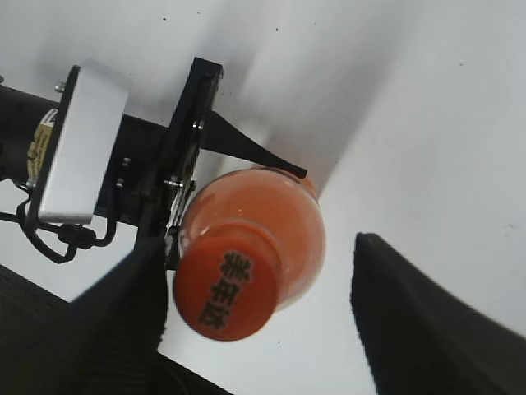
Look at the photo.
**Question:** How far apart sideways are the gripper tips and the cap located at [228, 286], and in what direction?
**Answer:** Left 9 millimeters.

